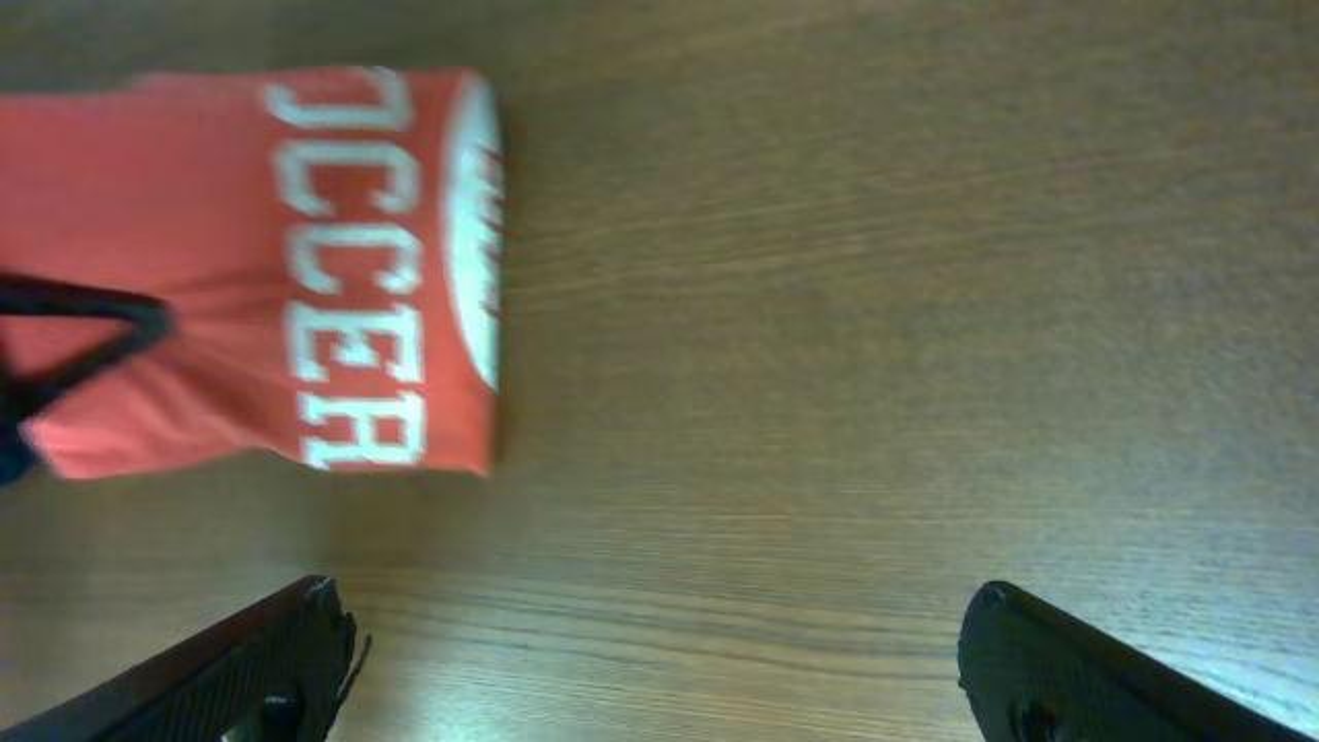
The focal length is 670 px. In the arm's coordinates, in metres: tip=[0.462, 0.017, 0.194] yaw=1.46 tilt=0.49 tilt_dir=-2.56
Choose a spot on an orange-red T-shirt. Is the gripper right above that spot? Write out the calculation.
Orange-red T-shirt: at (277, 198)
Going straight down, the gripper lands at: (808, 429)
Gap right in the picture ≈ -0.205 m
Gap up in the picture ≈ 0.093 m
Picture right, in the arm's axes = (cos(yaw), sin(yaw)) = (cos(1.46), sin(1.46)) = (0.111, 0.994)
Picture up, in the arm's axes = (-sin(yaw), cos(yaw)) = (-0.994, 0.111)
Move = gap right * picture right + gap up * picture up = -0.205 * (0.111, 0.994) + 0.093 * (-0.994, 0.111) = (-0.115, -0.193) m
Goal = tip + move = (0.462, 0.017) + (-0.115, -0.193) = (0.347, -0.176) m
Length of the move = sqrt((-0.115)^2 + (-0.193)^2) = 0.225 m
Lined up (within 0.02 m)? 0.225 >= 0.02, so no
